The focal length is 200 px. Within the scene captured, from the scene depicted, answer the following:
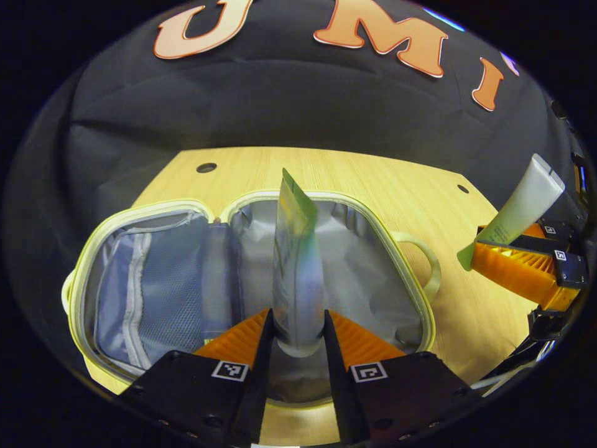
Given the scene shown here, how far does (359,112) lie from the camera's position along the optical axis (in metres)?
0.461

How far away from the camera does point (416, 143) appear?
0.537m

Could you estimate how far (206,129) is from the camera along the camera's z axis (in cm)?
49.1

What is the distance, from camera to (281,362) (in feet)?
0.501

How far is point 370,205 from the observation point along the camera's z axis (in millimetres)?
414

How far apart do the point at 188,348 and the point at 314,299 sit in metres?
0.153

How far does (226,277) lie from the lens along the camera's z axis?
0.182 meters

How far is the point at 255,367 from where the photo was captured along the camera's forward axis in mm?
67

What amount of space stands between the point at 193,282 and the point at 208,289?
0.104 feet

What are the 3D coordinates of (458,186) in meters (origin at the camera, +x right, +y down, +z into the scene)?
(0.593, -0.160, 0.550)

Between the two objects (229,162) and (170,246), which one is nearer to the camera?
(170,246)

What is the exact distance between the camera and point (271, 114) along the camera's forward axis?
18.44 inches

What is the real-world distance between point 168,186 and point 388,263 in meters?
0.504

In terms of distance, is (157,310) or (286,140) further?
(286,140)

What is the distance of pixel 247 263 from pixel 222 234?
0.066 m

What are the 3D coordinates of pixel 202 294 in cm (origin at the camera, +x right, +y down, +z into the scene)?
(-9.6, 7.9, 17.1)

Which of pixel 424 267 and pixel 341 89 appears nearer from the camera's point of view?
pixel 424 267
